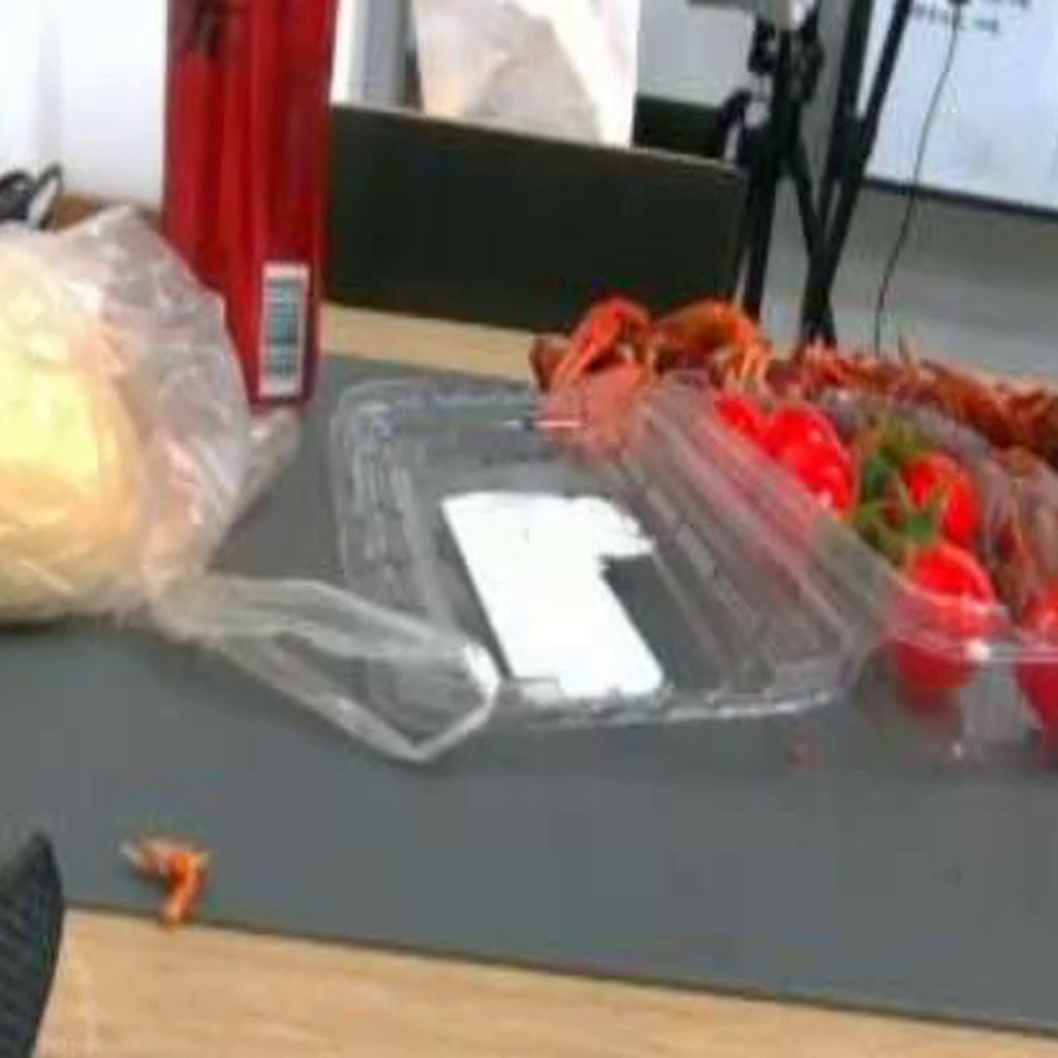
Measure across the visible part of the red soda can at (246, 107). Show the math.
Actual span: about 5.3 cm
Opposite edges: (164, 106), (326, 109)
Span in pixels = sqrt((326 - 164)^2 + (109 - 106)^2) = 162 px
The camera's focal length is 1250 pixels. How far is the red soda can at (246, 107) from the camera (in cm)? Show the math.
Distance from the camera = focal length * actual span / span in pixels = 1250 * 5.3 / 162 = 40.9 cm
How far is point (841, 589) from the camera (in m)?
0.29
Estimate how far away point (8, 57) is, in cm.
73.9
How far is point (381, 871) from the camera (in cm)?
21.3
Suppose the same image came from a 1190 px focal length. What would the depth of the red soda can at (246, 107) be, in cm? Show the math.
Distance from the camera = focal length * actual span / span in pixels = 1190 * 5.3 / 162 = 38.9 cm
